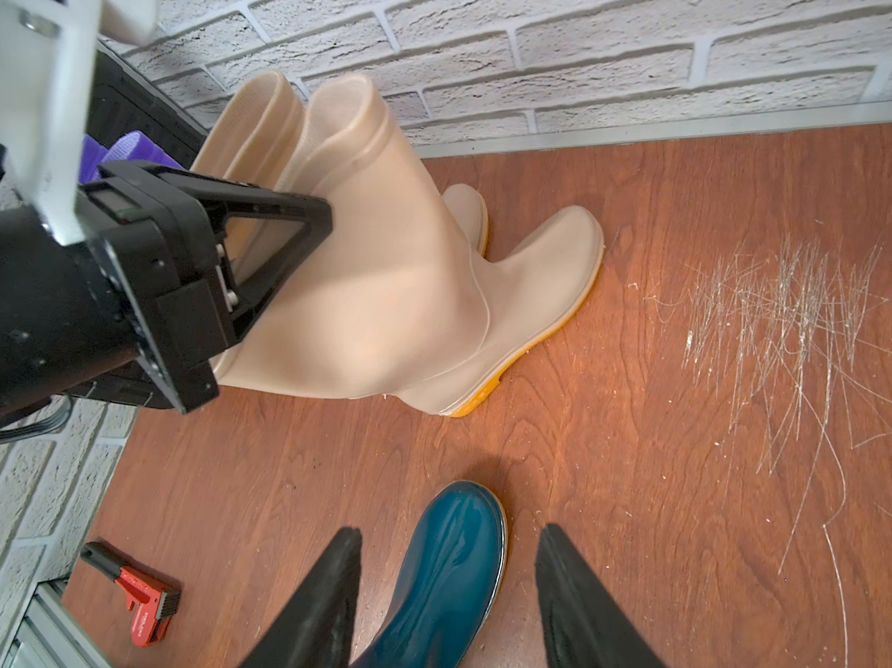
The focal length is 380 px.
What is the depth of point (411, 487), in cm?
39.5
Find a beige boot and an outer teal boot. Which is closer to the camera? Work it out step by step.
Beige boot: at (395, 314), depth ≈ 23.9 cm
Outer teal boot: at (452, 567), depth ≈ 31.8 cm
Depths: 23.9 < 31.8
Closer: beige boot
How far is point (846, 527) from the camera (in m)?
0.262
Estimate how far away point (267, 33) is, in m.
0.445
